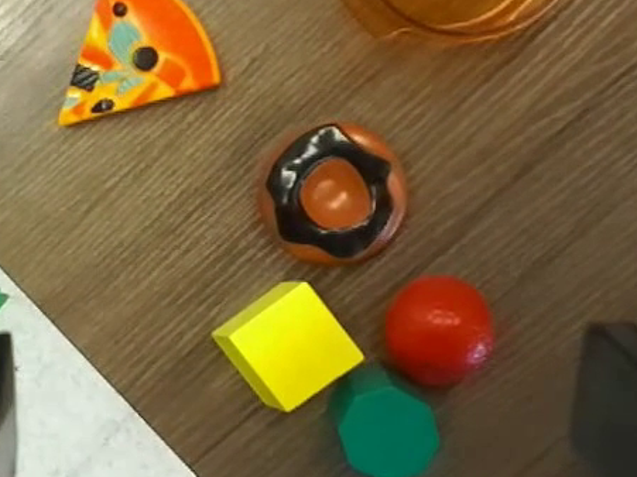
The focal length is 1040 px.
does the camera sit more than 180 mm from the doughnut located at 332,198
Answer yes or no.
Yes

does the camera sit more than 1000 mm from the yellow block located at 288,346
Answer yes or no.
No

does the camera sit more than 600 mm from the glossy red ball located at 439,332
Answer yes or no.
No

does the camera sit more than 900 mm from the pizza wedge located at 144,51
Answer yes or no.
No

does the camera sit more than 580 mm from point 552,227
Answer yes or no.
No

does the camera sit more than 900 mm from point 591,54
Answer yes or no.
No

